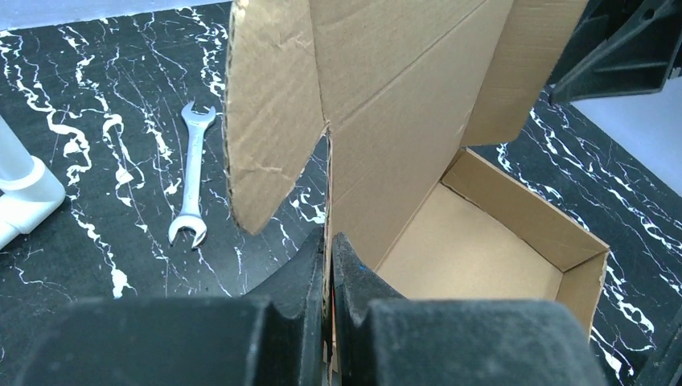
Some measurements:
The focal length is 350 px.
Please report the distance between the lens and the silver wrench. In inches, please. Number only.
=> 13.8
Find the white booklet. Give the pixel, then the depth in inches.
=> not in the image
